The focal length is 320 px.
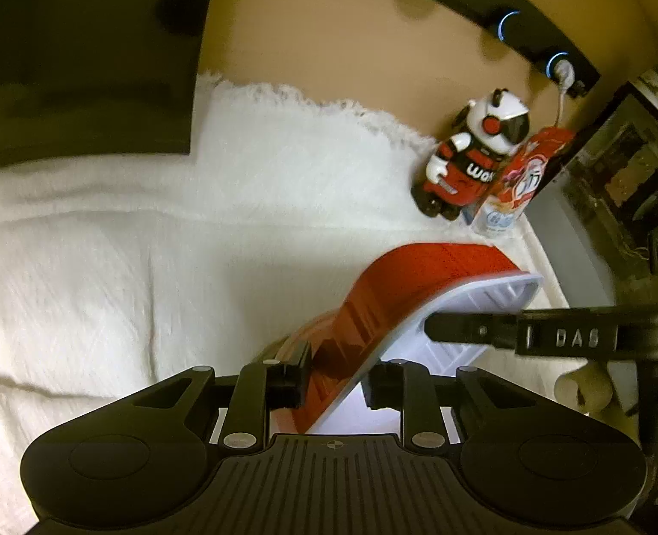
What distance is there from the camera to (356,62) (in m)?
0.379

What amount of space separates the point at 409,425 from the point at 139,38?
31.9cm

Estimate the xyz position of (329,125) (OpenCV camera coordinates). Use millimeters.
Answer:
(0, -203, 428)

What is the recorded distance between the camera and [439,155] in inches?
16.76

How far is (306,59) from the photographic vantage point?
1.198 ft

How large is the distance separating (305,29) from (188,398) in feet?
1.376

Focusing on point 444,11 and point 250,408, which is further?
point 444,11

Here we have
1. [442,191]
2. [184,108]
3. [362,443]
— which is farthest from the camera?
[442,191]

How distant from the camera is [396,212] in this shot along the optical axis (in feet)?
1.602

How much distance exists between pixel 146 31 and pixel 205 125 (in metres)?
0.166

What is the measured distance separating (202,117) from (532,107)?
1.856ft

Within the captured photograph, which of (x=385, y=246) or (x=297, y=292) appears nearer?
(x=297, y=292)

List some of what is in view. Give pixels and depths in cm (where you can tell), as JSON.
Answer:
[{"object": "white cloth", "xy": [140, 245], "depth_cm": 29.0}, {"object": "dark box", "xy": [89, 69]}, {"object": "red carton", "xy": [521, 176], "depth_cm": 42.1}]

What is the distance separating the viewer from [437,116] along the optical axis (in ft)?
1.556

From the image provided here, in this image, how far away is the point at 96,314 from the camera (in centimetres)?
24.3

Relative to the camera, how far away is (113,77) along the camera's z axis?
0.205m

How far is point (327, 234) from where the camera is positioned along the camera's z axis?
0.419 metres

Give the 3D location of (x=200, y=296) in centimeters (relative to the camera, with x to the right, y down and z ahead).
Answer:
(-13.3, 3.0, 31.3)
